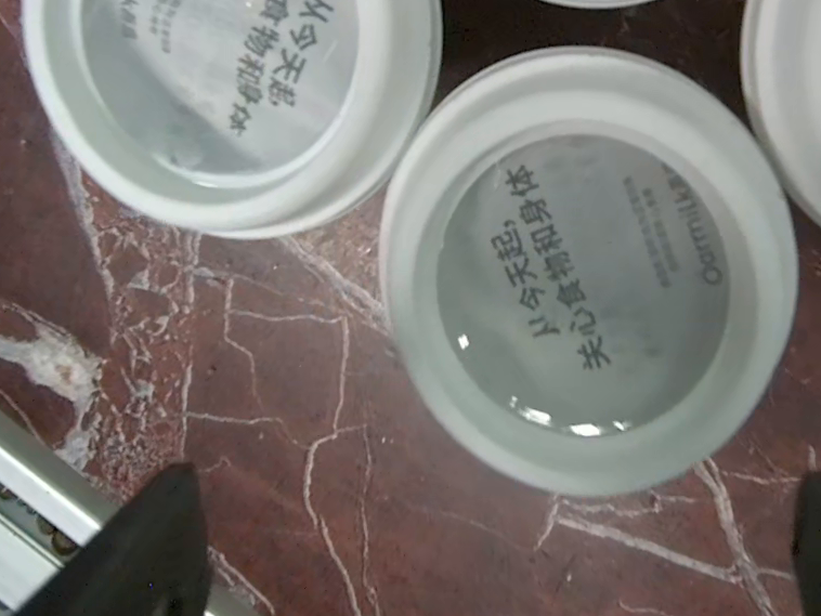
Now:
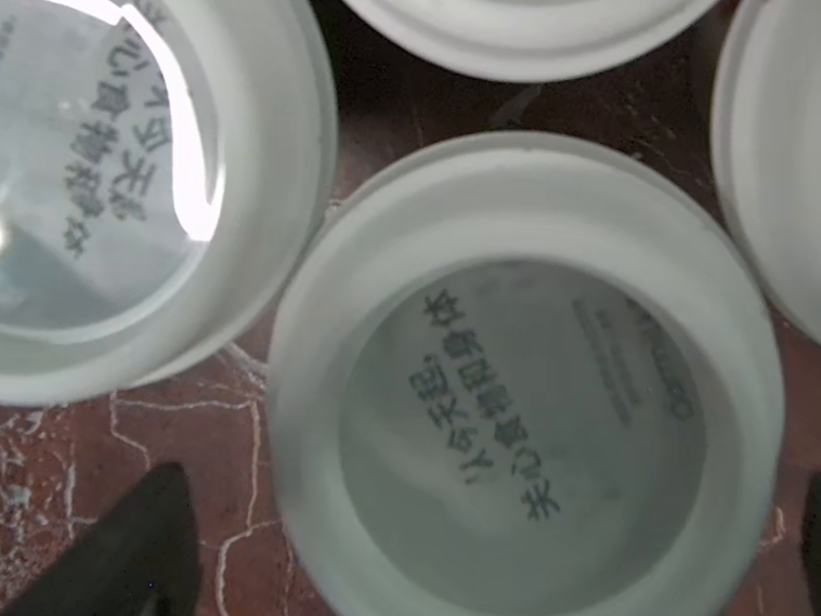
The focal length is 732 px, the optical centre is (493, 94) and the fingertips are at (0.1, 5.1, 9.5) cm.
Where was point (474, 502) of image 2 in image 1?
[540, 352]
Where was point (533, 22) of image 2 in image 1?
out of view
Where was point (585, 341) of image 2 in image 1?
[633, 215]
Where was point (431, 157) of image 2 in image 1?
[515, 61]
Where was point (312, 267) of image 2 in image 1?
[419, 145]
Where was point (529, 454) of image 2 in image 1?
[585, 314]
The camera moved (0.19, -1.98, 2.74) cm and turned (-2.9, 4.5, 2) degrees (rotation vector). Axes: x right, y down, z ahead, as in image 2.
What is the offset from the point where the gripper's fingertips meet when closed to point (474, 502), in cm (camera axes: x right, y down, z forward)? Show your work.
Same point in image 1: (540, 352)
Lens distortion: small
With the camera's turn undone = (540, 352) rotated by (2.9, -4.5, -2) degrees = (490, 310)
Parallax in y = 310 - 502 = -192 px
Pixels from centre = 310 - 94 = 216 px
Depth = (focal length · move down - pixels from centre · move ahead) / parallax = (732 · (-1.98) - 216 · 2.74) / (-192) = (-1449.36 - 591.84) / (-192) = -2041.2 / (-192) = 10.6 cm
Right of the camera ≈ -0.3 cm
Down from the camera ≈ 5.5 cm
From the fingertips = (right, down, depth) - fingertips = (-0.3, 5.5, 10.6) - (0.1, 5.1, 9.5) = (-0.4, 0.4, 1.1) cm
Between the fingers? maybe
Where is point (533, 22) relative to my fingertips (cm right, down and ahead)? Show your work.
Same point in image 1: out of view, so can't triangulate
Depth ≈ 8.7 cm
Right of the camera = (x - centre x) · depth / focal length = (533 - 493) · 8.7 / 732 = 0.5 cm
Down from the camera = (y - centre y) · depth / focal length = (22 - 94) · 8.7 / 732 = -0.9 cm
From the fingertips = (right, down, depth) - fingertips = (0.5, -0.9, 8.7) - (0.1, 5.1, 9.5) = (0.4, -6.0, -0.8) cm
Between the fingers? no
